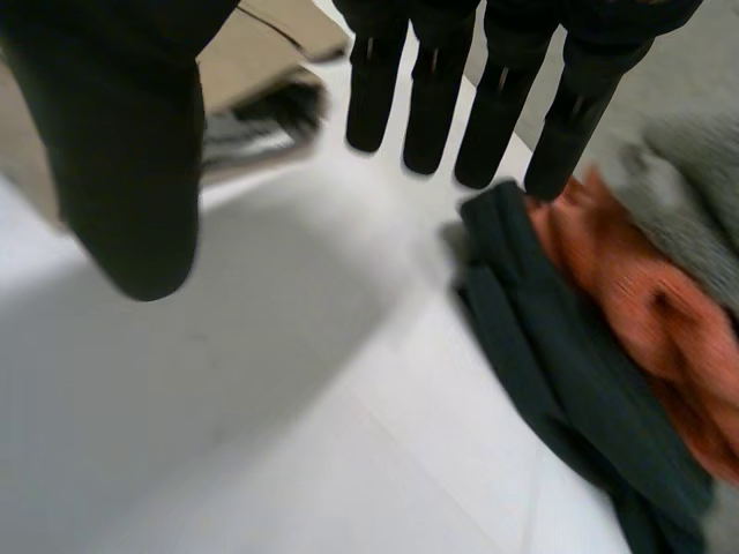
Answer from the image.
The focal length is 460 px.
I want the depth gap: how far behind pixel x=137, y=458 is pixel x=419, y=212? Measure in cm. A rough figure will do. -> 18
Does the gap between the lens and pixel x=423, y=302 exceed 40 cm? Reply YES or NO. -> NO.
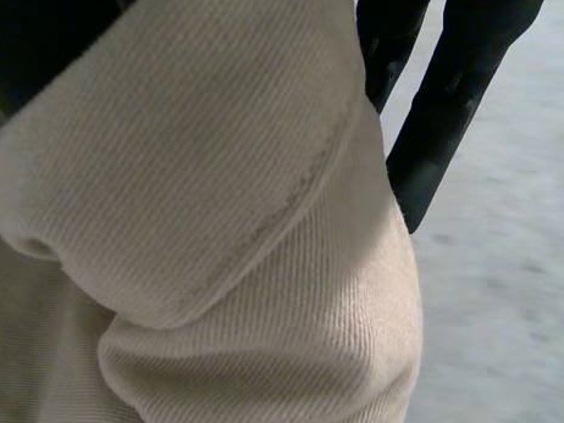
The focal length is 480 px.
I want the depth gap: how far behind pixel x=444, y=388 is pixel x=542, y=207? Measure in cm. A rough figure will do. -> 9
Does the gap between the lens and pixel x=443, y=295 exceed 98 cm? Reply YES or NO. -> NO.
